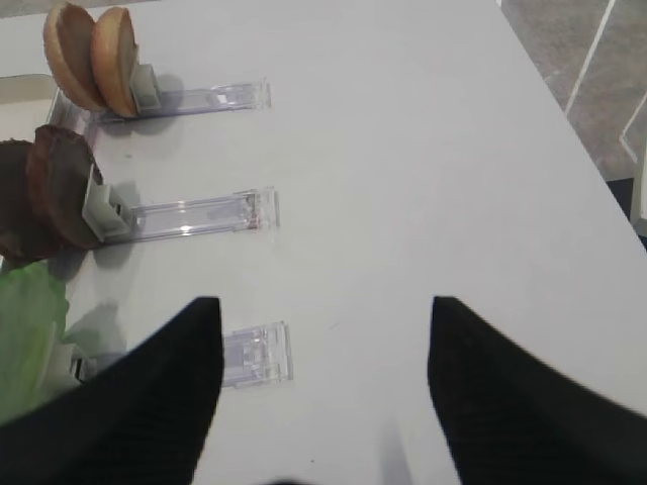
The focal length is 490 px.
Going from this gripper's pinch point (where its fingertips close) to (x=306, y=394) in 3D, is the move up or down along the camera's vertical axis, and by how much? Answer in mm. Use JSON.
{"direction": "down", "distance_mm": 66}

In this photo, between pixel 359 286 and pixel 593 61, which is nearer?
pixel 359 286

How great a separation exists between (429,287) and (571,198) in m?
0.149

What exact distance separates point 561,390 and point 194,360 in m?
0.065

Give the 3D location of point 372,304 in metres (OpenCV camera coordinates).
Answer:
(0.031, 0.052, 0.329)

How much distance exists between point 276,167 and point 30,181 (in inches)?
7.14

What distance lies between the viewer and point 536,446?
6.9cm

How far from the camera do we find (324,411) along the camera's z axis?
0.288m

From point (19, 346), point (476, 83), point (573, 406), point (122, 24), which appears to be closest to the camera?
point (573, 406)

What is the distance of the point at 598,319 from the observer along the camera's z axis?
0.327 meters

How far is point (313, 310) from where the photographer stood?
327 millimetres

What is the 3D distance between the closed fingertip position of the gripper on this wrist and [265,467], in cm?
18.6

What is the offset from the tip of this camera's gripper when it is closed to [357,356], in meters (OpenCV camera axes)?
(0.019, 0.047, 0.188)

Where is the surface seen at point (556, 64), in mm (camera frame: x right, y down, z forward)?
(761, -540, 1645)

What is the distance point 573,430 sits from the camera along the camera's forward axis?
65 millimetres

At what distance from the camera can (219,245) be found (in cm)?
36.1

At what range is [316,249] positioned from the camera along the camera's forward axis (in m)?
0.359

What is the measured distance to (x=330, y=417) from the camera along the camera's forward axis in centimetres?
28.6

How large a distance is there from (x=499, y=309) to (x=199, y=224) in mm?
223

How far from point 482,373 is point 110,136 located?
1.368ft

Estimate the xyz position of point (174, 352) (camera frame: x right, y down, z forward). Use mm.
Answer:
(-27, 22, 89)

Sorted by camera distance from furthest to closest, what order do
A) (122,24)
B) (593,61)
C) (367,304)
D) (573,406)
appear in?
(593,61) > (122,24) > (367,304) > (573,406)

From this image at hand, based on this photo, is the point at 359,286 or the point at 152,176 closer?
the point at 359,286

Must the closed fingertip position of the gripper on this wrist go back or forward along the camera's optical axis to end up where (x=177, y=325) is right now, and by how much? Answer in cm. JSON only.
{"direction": "back", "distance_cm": 2.1}

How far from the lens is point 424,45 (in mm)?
519

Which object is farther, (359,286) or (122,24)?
(122,24)

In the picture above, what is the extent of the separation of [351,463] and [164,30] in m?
0.473
